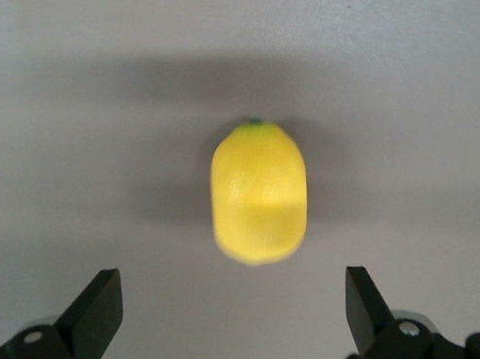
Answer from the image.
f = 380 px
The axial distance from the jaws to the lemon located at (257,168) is 5 cm.
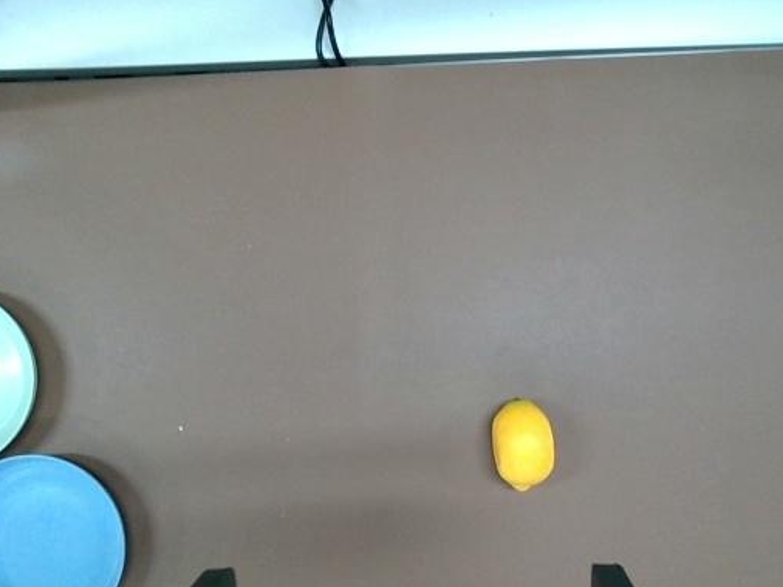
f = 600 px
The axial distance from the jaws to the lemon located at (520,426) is 42 cm.
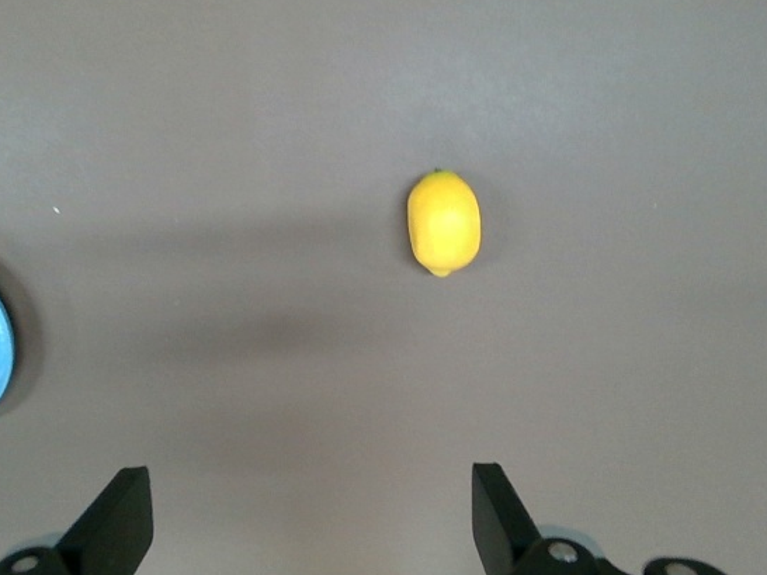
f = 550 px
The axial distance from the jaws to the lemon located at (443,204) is 29 cm.
